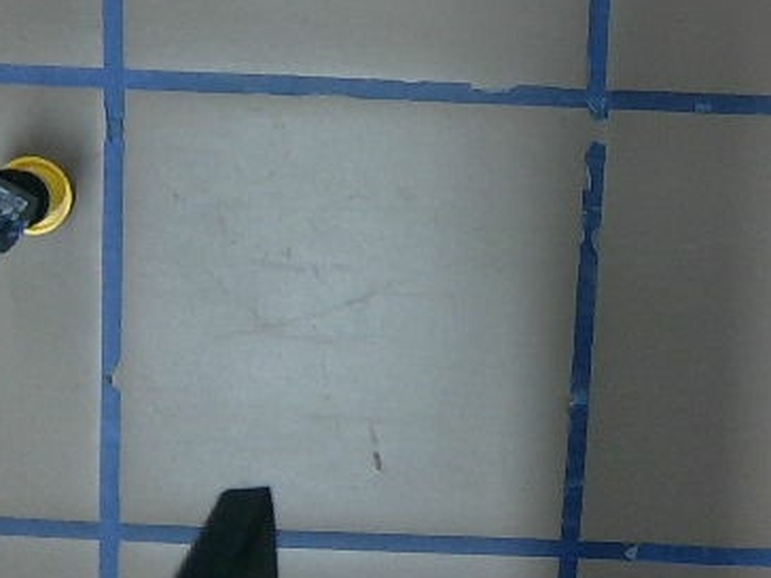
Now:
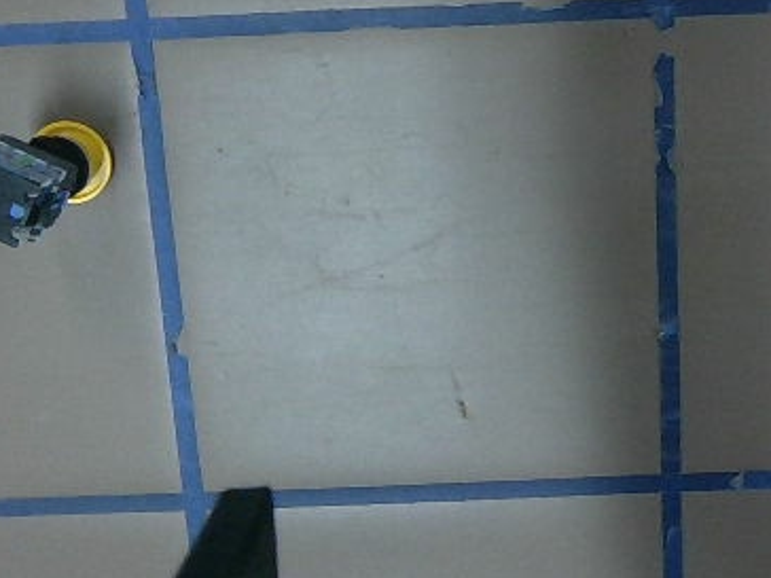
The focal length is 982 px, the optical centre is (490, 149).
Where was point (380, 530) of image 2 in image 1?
hidden
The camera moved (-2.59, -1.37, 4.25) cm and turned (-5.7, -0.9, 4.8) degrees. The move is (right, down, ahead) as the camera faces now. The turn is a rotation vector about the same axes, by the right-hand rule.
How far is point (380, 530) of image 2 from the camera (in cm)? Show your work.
Same point in image 1: hidden, so can't triangulate
Depth by eye ≈ 50.5 cm
